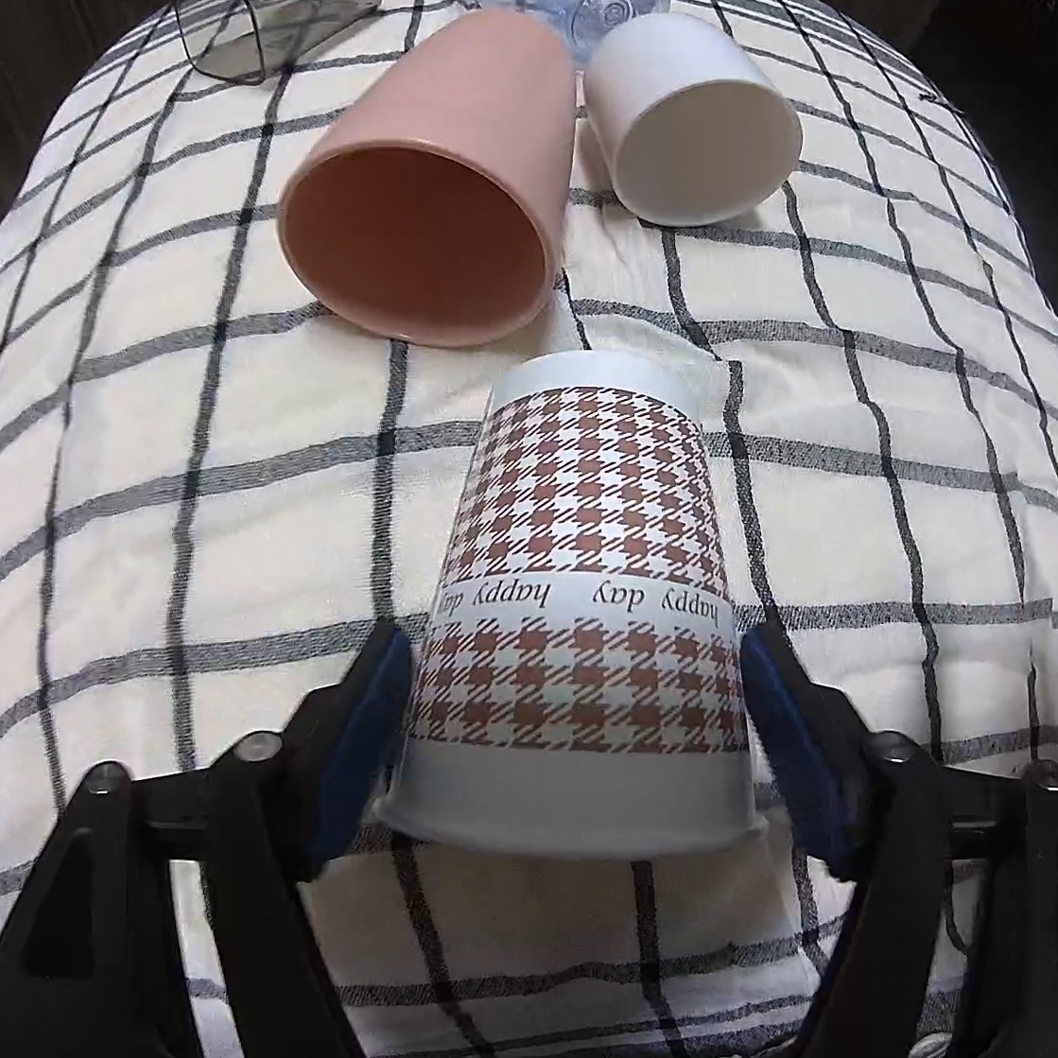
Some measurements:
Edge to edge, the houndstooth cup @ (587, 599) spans five centimetres.
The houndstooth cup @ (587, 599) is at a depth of nine centimetres.
